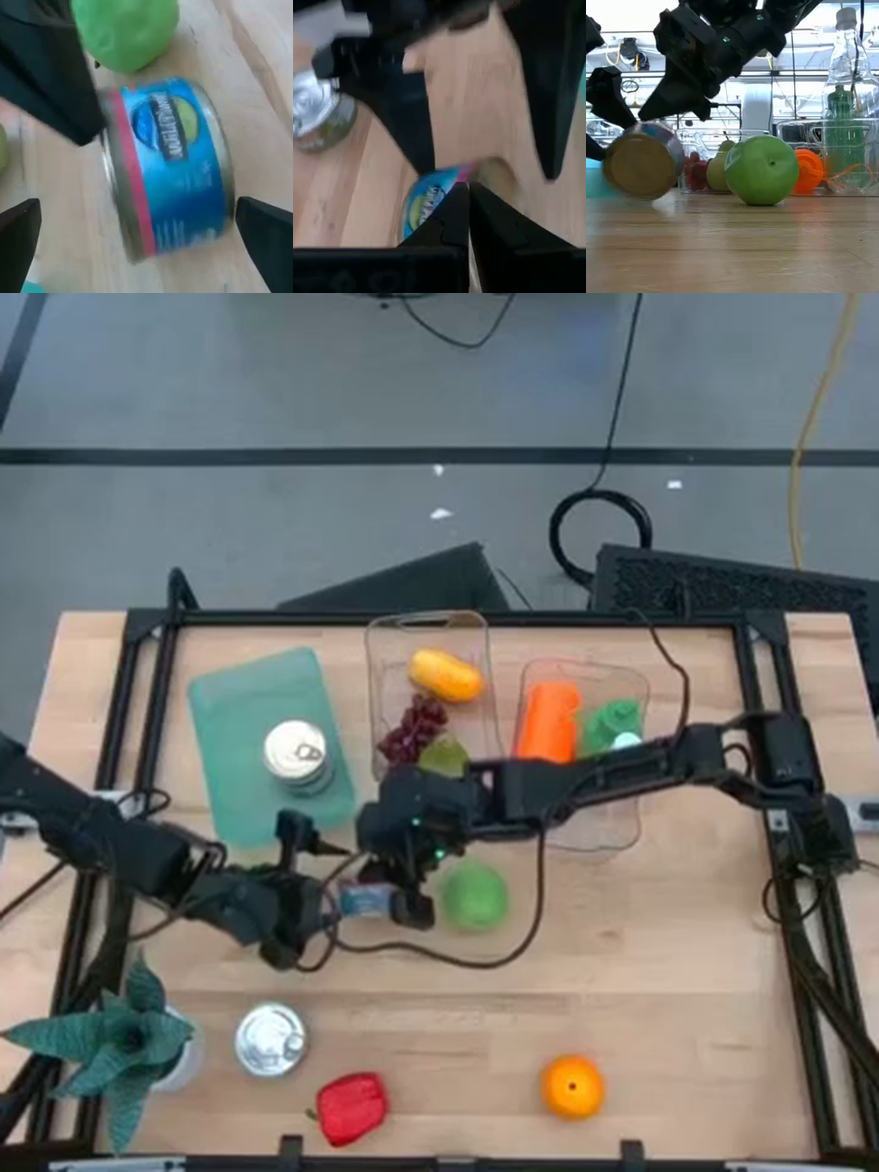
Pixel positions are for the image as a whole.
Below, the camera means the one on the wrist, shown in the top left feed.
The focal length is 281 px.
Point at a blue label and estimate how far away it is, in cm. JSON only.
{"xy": [170, 164], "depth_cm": 10.1}
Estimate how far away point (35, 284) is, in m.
0.21
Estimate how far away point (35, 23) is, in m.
0.08
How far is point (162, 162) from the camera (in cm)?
10.1
